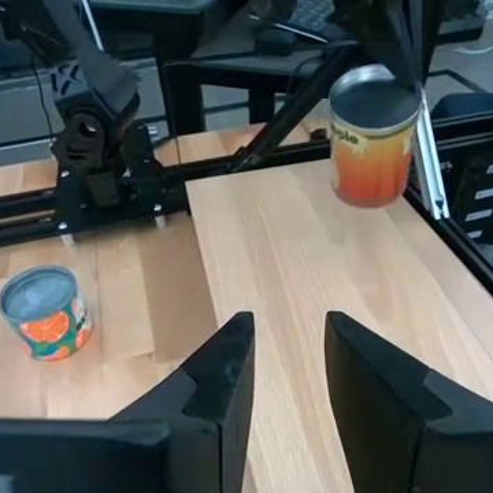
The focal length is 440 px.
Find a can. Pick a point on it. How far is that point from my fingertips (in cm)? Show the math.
Where the fingertips would meet: pixel (287, 328), depth ≈ 11.0 cm
Can: pixel (43, 308), depth ≈ 36.7 cm
Forward = object depth - fingertip depth = 36.7 - 11.0 = 25.7 cm
Right of the fingertips ≈ -17.9 cm
Down from the fingertips ≈ 2.9 cm
Total distance = √(forward² + right² + down²) = √(25.7² + (-17.9)² + 2.9²) = 31.5 cm
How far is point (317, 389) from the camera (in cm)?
32.0
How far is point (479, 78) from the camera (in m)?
2.72
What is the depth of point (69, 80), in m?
0.41
